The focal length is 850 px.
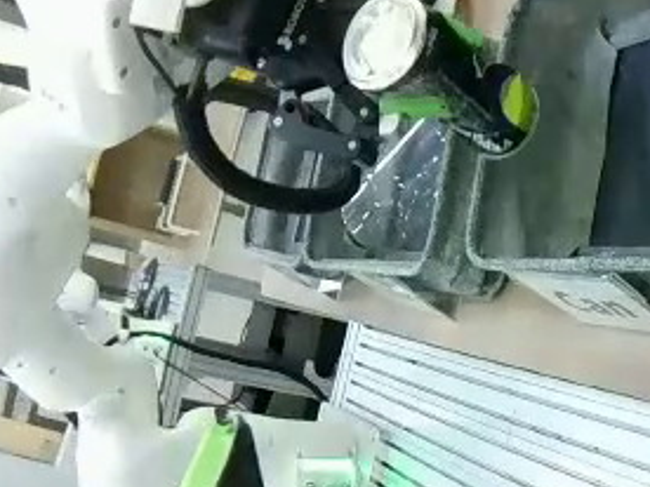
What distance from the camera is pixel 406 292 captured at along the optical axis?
80.5cm

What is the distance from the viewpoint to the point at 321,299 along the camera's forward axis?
3.686 feet

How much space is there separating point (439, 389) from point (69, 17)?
722 mm

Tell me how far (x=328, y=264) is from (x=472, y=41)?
0.443m

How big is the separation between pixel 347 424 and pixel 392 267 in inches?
22.22

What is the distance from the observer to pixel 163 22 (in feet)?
1.342

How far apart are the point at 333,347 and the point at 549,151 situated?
2.079 metres

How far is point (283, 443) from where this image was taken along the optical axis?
46.32 inches

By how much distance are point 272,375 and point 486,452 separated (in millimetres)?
1799

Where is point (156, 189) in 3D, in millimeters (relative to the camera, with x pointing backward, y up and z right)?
(-3048, 191, -610)

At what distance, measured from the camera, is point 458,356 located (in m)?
1.039

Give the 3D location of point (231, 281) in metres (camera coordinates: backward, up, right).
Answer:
(-2.769, -0.122, -0.304)

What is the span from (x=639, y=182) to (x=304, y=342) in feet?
7.297

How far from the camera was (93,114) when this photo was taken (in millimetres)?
507

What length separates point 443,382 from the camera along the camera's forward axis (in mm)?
1055

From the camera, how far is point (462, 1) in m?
0.936

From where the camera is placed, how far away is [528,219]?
0.623 meters

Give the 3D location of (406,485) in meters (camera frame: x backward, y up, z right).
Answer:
(-1.077, -0.315, 0.099)
